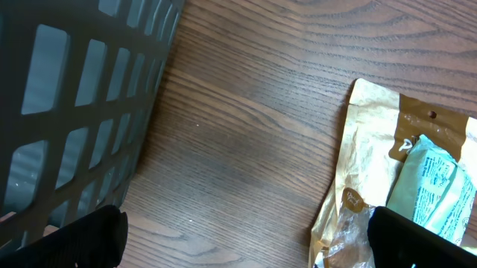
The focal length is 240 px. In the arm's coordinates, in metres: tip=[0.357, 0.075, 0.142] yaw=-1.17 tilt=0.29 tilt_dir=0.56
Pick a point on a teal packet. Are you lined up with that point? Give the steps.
Teal packet: pixel (433, 194)
Spot straight below the gripper: (245, 143)
Offset right in the picture ≈ 0.153 m
Offset up in the picture ≈ -0.028 m
Picture right, in the arm's axes = (cos(yaw), sin(yaw)) = (cos(-1.17), sin(-1.17)) = (0.390, -0.921)
Picture up, in the arm's axes = (-sin(yaw), cos(yaw)) = (0.921, 0.390)
Move = offset right · picture right + offset up · picture up = 0.153 · (0.390, -0.921) + (-0.028) · (0.921, 0.390) = (0.034, -0.152) m
New position = tip + move = (0.357, 0.075) + (0.034, -0.152) = (0.391, -0.077) m
Distance to move = √(0.034² + (-0.152)²) = 0.156 m
Lined up (within 0.02 m)? 0.156 ≥ 0.02, so no
